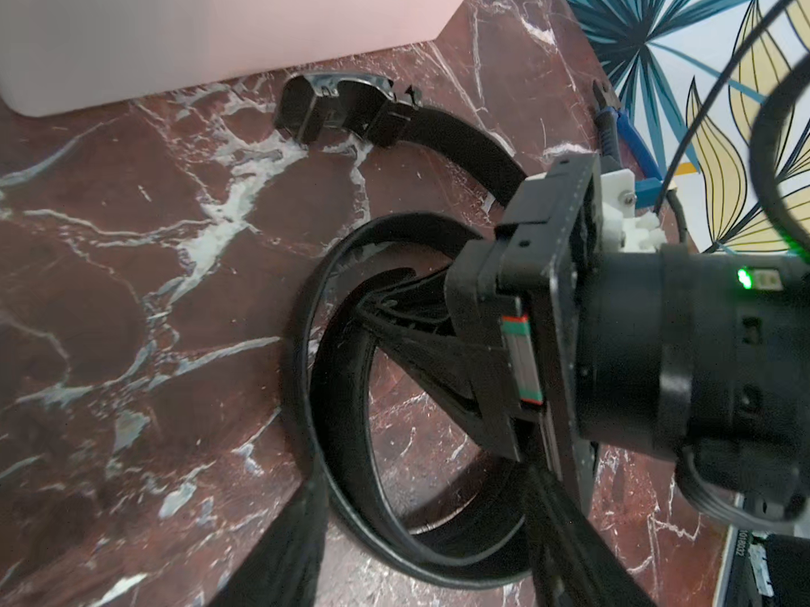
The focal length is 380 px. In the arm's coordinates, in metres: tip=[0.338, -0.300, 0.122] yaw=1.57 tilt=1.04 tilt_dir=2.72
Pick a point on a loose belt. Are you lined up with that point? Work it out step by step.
Loose belt: pixel (335, 397)
Spot straight below the gripper: (295, 468)
Gap right in the image ≈ 0.008 m
Gap up in the image ≈ 0.027 m
Image right, in the arm's axes = (cos(yaw), sin(yaw)) = (cos(1.57), sin(1.57)) = (0.001, 1.000)
Image up, in the arm's axes = (-sin(yaw), cos(yaw)) = (-1.000, 0.001)
Move = gap right * image right + gap up * image up = 0.008 * (0.001, 1.000) + 0.027 * (-1.000, 0.001) = (-0.027, 0.008) m
New position = tip + move = (0.338, -0.300) + (-0.027, 0.008) = (0.311, -0.292) m
Distance to move = sqrt((-0.027)^2 + 0.008^2) = 0.028 m
Lined up (within 0.02 m)? 0.028 >= 0.02, so no
